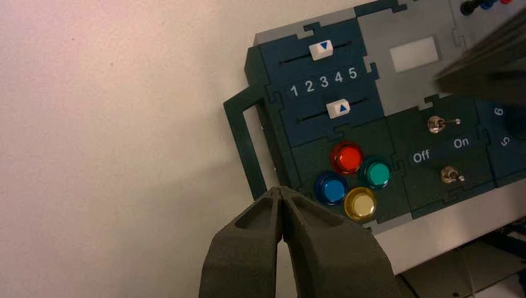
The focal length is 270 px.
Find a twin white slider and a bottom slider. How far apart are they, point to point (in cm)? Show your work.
Twin white slider: pixel (321, 50), depth ≈ 23.6 cm
Bottom slider: pixel (338, 108), depth ≈ 24.1 cm
Offset across the image ≈ 5.3 cm
Depth offset = 24.1 - 23.6 = 0.5 cm
Straight-line distance = sqrt(offset across the image^2 + depth offset^2) = sqrt(5.3^2 + 0.5^2) = 5.3 cm
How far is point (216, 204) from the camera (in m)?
0.335
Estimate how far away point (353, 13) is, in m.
0.255
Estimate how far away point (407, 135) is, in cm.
26.6
